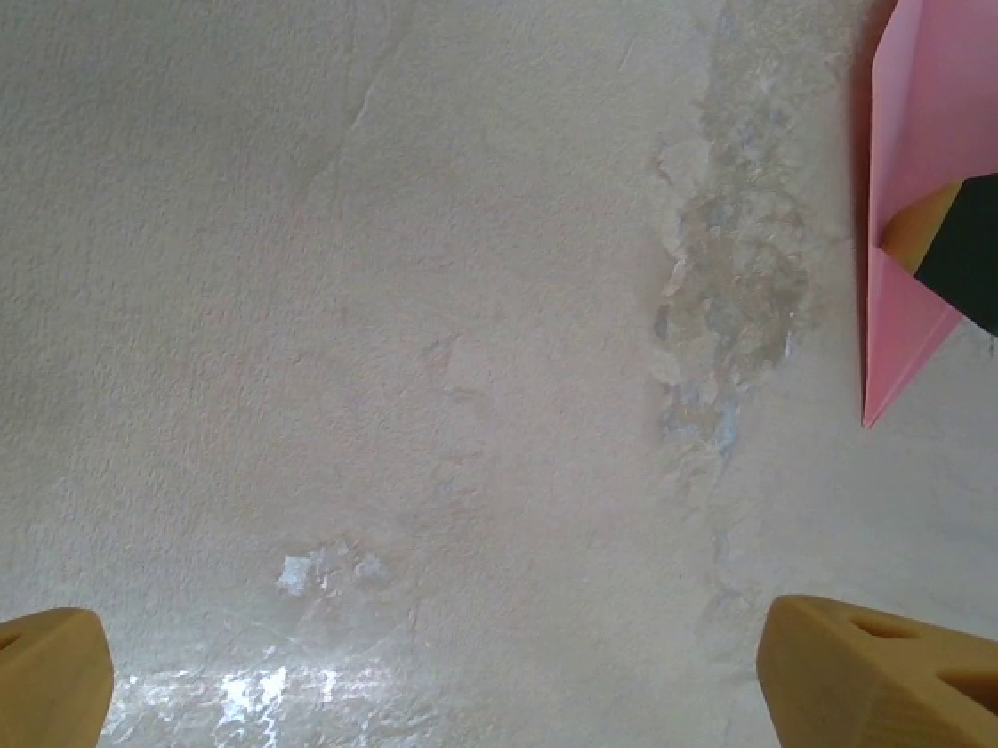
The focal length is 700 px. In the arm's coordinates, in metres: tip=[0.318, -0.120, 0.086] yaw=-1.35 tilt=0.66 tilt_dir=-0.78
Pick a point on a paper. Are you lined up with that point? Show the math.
Paper: at (936, 57)
Spot straight below the gripper: (250, 501)
Gap right in the image ≈ 0.284 m
Gap up in the image ≈ 0.144 m
Image right, in the arm's axes = (cos(yaw), sin(yaw)) = (cos(-1.35), sin(-1.35)) = (0.219, -0.976)
Image up, in the arm's axes = (-sin(yaw), cos(yaw)) = (0.976, 0.219)
Move = gap right × image right + gap up × image up = 0.284 × (0.219, -0.976) + 0.144 × (0.976, 0.219) = (0.203, -0.246) m
Goal = tip + move = (0.318, -0.120) + (0.203, -0.246) = (0.521, -0.366) m
Length of the move = √(0.203² + (-0.246)²) = 0.319 m
Lined up (within 0.02 m)? 0.319 ≥ 0.02, so no
